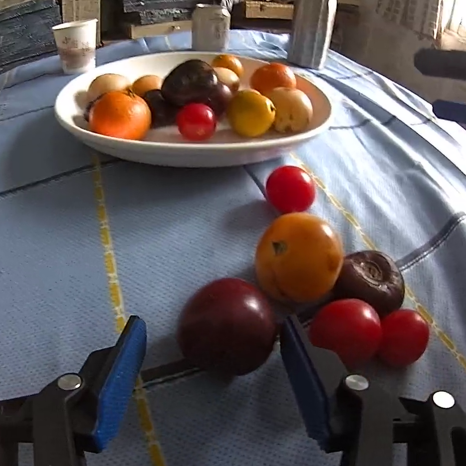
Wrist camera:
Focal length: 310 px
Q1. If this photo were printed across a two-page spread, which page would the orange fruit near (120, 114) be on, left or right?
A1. Left

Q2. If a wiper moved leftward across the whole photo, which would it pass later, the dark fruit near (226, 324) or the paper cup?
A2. The paper cup

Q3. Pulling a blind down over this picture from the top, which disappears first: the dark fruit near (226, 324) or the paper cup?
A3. The paper cup

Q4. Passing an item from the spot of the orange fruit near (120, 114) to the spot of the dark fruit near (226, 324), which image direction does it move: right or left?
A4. Right

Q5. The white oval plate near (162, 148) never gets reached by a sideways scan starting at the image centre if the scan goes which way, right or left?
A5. Right

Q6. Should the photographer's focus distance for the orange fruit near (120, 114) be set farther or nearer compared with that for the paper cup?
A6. Nearer

